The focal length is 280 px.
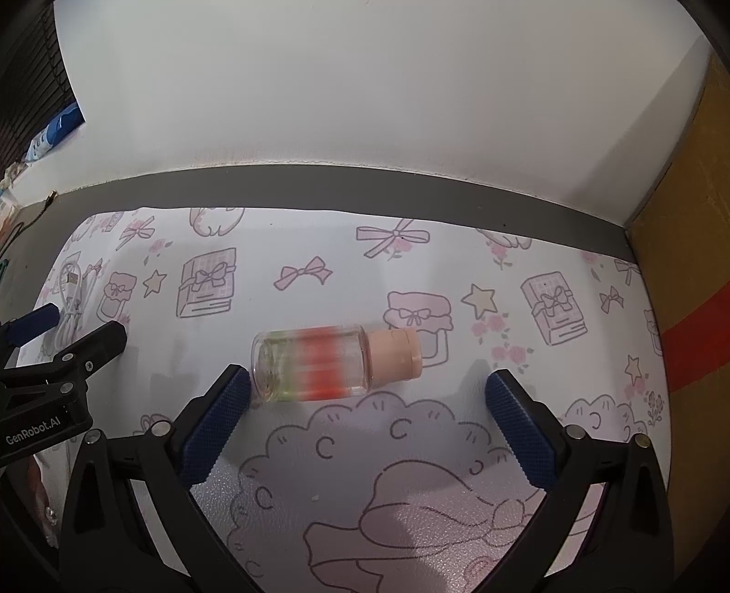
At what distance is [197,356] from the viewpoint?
4.59 inches

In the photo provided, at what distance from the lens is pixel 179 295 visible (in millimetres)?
133

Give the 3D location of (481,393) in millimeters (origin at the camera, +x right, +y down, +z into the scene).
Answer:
(50, 42, 110)

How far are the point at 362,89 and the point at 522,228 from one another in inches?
5.14

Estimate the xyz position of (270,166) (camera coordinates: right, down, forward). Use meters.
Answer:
(-0.070, -0.096, 0.186)

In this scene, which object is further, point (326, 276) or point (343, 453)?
point (326, 276)

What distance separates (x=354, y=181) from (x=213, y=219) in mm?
95

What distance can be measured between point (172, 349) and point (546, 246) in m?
0.221

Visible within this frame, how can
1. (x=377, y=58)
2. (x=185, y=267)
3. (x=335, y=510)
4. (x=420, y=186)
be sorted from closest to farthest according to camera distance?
1. (x=335, y=510)
2. (x=377, y=58)
3. (x=185, y=267)
4. (x=420, y=186)

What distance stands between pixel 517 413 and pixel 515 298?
0.070 m

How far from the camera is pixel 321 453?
9.8 centimetres

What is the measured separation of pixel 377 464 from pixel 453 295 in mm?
85

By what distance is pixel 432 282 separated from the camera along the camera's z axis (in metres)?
0.136

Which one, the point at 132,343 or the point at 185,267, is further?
the point at 185,267

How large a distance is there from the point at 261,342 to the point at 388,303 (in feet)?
0.198

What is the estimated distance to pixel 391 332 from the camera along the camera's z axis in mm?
101

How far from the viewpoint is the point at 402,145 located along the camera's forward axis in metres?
0.165

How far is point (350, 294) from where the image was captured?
133 mm

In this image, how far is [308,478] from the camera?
9.3cm

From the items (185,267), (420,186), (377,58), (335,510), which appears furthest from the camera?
(420,186)

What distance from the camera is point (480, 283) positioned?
13.6 centimetres

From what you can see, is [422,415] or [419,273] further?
[419,273]

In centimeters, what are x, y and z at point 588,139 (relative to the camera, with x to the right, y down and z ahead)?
(14.6, -10.1, 12.0)
